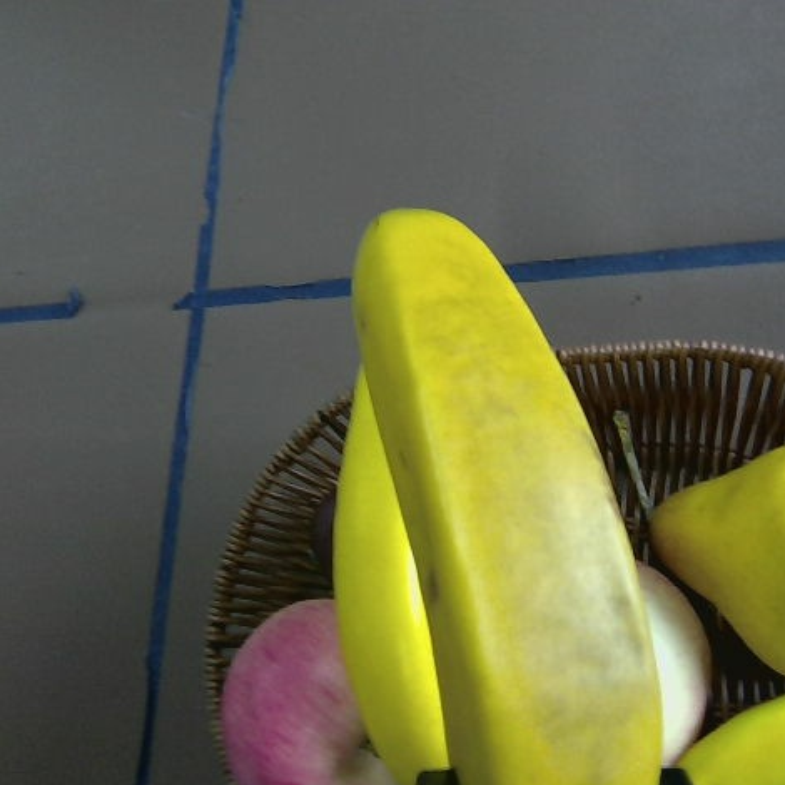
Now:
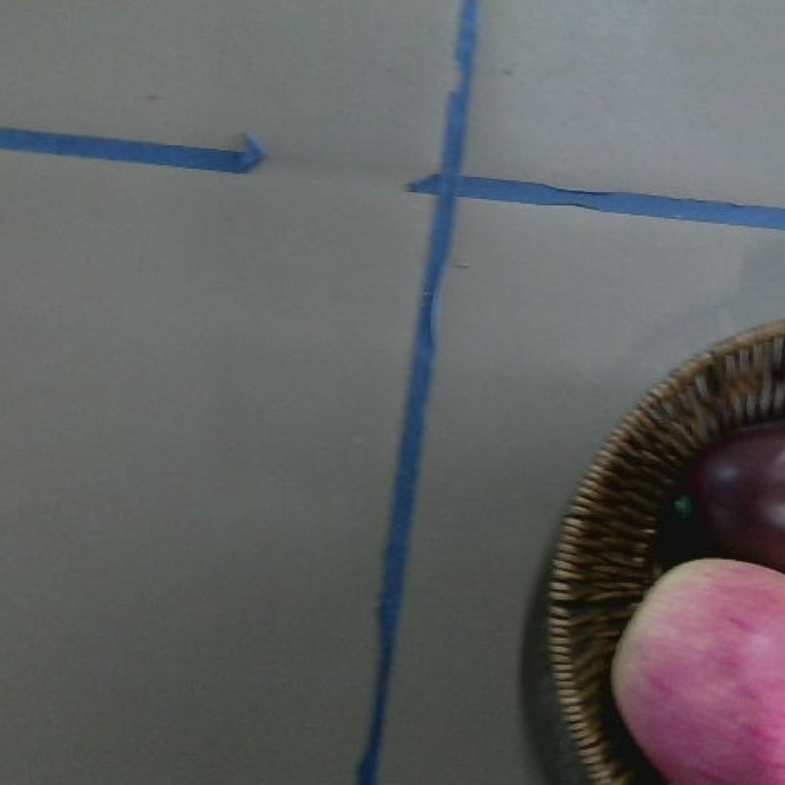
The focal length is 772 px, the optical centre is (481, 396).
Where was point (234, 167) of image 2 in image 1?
[64, 314]
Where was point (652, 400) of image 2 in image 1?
[277, 461]
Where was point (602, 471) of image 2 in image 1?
[243, 528]
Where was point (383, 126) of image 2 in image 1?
[157, 262]
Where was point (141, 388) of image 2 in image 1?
[6, 490]
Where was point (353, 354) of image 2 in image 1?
[134, 447]
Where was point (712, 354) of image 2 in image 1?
[320, 414]
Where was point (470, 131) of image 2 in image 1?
[214, 253]
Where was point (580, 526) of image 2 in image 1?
[228, 577]
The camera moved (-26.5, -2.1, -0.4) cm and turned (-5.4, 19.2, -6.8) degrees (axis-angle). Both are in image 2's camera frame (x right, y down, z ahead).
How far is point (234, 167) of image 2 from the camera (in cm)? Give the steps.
Same point in image 1: (64, 314)
Lens distortion: small
Corrected for the turn = (64, 314) rotated by (5.4, -19.2, 6.8) degrees = (-355, 118)
Shift in x = -355 - 234 = -589 px
Pixels from centre = -355 - 481 = -836 px
Depth = (focal length × move right - pixels from centre × move ahead) / shift = (772 × (-26.5) - (-836) × (-0.4)) / (-589) = (-20458 - 334.4) / (-589) = -20792.4 / (-589) = 35.3 cm
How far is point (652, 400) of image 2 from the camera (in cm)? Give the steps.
Same point in image 1: (277, 461)
Lens distortion: small
Corrected for the turn = (277, 461) rotated by (5.4, -19.2, 6.8) degrees = (-42, 346)
Shift in x = -42 - 652 = -694 px
Pixels from centre = -42 - 481 = -523 px
Depth = (focal length × move right - pixels from centre × move ahead) / shift = (772 × (-26.5) - (-523) × (-0.4)) / (-694) = (-20458 - 209.2) / (-694) = -20667.2 / (-694) = 29.8 cm
